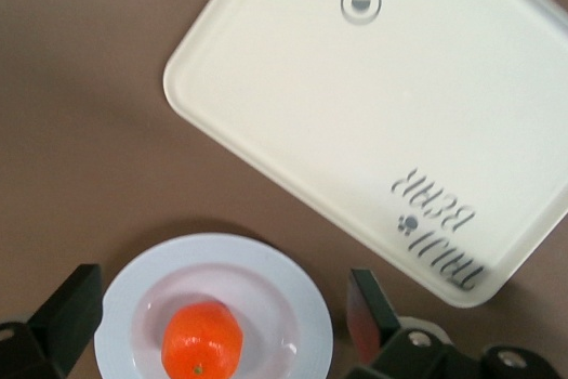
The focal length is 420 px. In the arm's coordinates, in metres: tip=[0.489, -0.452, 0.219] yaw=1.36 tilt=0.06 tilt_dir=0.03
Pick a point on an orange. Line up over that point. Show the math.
Orange: pixel (201, 339)
Spot straight below the gripper: (237, 164)
Offset right in the image ≈ -0.034 m
Offset up in the image ≈ -0.146 m
Image right, in the arm's axes = (cos(yaw), sin(yaw)) = (cos(1.36), sin(1.36)) = (0.209, 0.978)
Image up, in the arm's axes = (-sin(yaw), cos(yaw)) = (-0.978, 0.209)
Move = offset right * image right + offset up * image up = -0.034 * (0.209, 0.978) + (-0.146) * (-0.978, 0.209) = (0.136, -0.064) m
Goal = tip + move = (0.489, -0.452) + (0.136, -0.064) = (0.625, -0.516) m
Length of the move = sqrt(0.136^2 + (-0.064)^2) = 0.150 m
Lined up already (within 0.02 m)? 0.150 >= 0.02, so no
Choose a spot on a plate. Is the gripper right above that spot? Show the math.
Plate: pixel (276, 303)
Spot straight below the gripper: (237, 164)
Offset right in the image ≈ 0.034 m
Offset up in the image ≈ -0.135 m
Image right, in the arm's axes = (cos(yaw), sin(yaw)) = (cos(1.36), sin(1.36)) = (0.209, 0.978)
Image up, in the arm's axes = (-sin(yaw), cos(yaw)) = (-0.978, 0.209)
Move = offset right * image right + offset up * image up = 0.034 * (0.209, 0.978) + (-0.135) * (-0.978, 0.209) = (0.139, 0.005) m
Goal = tip + move = (0.489, -0.452) + (0.139, 0.005) = (0.628, -0.447) m
Length of the move = sqrt(0.139^2 + 0.005^2) = 0.139 m
Lined up (within 0.02 m)? 0.139 >= 0.02, so no
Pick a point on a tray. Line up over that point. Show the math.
Tray: pixel (370, 56)
Spot straight below the gripper: (237, 164)
Offset right in the image ≈ 0.119 m
Offset up in the image ≈ 0.095 m
Image right, in the arm's axes = (cos(yaw), sin(yaw)) = (cos(1.36), sin(1.36)) = (0.209, 0.978)
Image up, in the arm's axes = (-sin(yaw), cos(yaw)) = (-0.978, 0.209)
Move = offset right * image right + offset up * image up = 0.119 * (0.209, 0.978) + 0.095 * (-0.978, 0.209) = (-0.068, 0.136) m
Goal = tip + move = (0.489, -0.452) + (-0.068, 0.136) = (0.421, -0.316) m
Length of the move = sqrt((-0.068)^2 + 0.136^2) = 0.152 m
Lined up already (within 0.02 m)? 0.152 >= 0.02, so no
